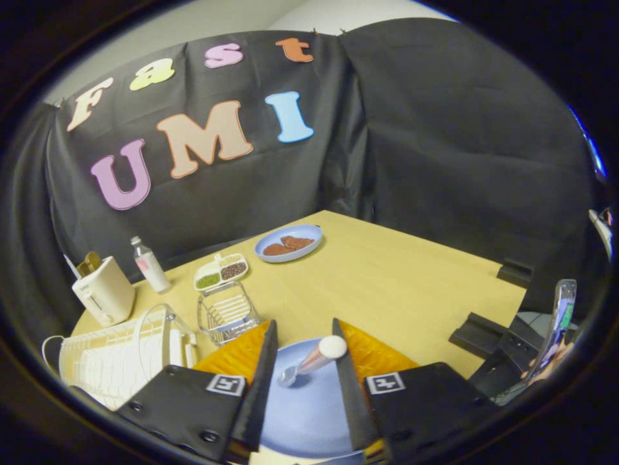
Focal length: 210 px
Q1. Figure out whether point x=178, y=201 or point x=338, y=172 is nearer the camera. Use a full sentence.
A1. Between point x=178, y=201 and point x=338, y=172, the nearer to the camera turns out to be point x=178, y=201.

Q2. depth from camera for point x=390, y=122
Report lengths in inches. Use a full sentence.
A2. Measured from the camera, point x=390, y=122 is 35.1in away.

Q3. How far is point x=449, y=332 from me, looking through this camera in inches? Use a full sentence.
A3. In camera coordinates, point x=449, y=332 has a depth of 8.6in.

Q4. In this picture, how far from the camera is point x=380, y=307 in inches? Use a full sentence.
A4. In camera coordinates, point x=380, y=307 has a depth of 12.5in.

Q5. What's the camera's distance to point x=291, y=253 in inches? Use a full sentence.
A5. Point x=291, y=253 lies at roughly 21.0in from the camera.

